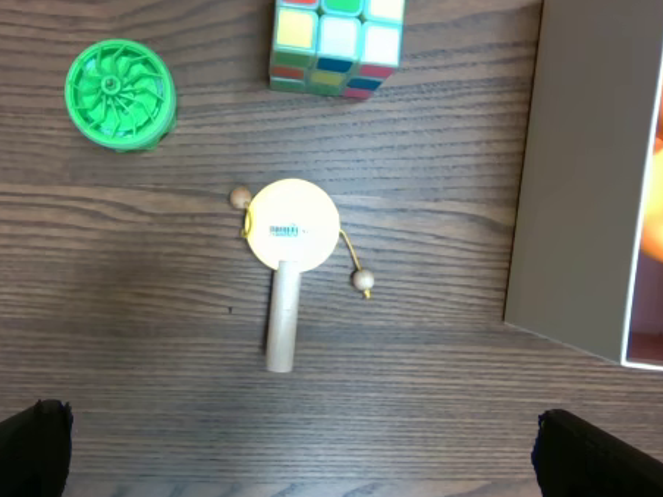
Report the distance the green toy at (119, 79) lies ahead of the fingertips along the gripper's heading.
About 16.8 centimeters along the axis.
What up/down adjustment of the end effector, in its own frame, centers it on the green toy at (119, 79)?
Shift 4.8 centimeters up.
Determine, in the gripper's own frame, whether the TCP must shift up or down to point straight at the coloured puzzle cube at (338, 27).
Go up.
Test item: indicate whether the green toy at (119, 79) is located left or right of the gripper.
My answer: left.
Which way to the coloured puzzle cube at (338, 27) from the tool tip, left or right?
right
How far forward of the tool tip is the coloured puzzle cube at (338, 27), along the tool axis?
Looks like 15.6 centimeters.
